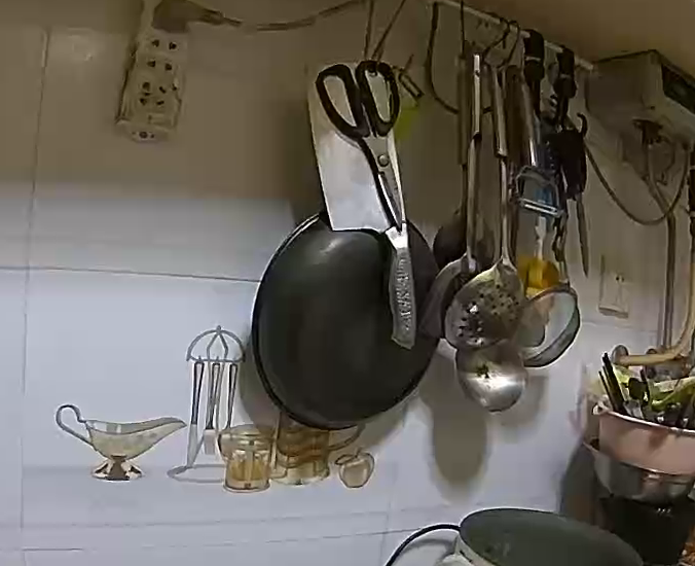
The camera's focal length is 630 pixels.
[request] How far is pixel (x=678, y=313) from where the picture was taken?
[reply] around 1.014 m
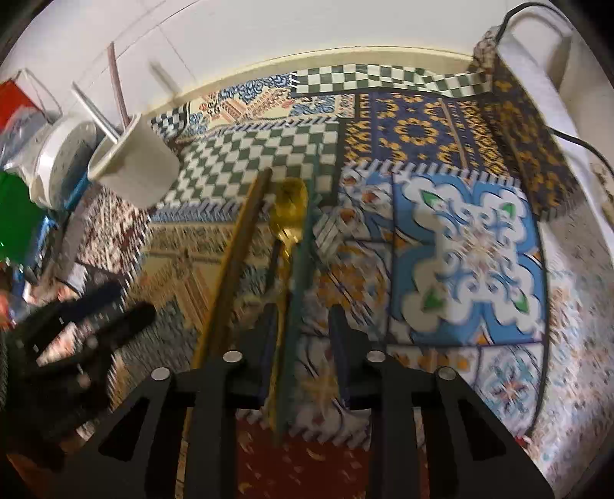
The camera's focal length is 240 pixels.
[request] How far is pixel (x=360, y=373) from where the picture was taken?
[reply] around 0.071 m
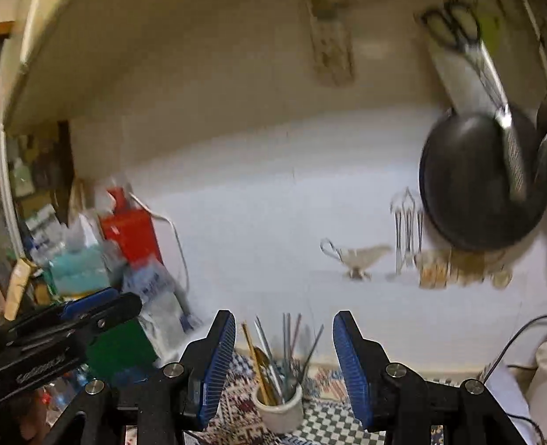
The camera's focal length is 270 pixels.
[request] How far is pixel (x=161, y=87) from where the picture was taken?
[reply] around 0.560 m
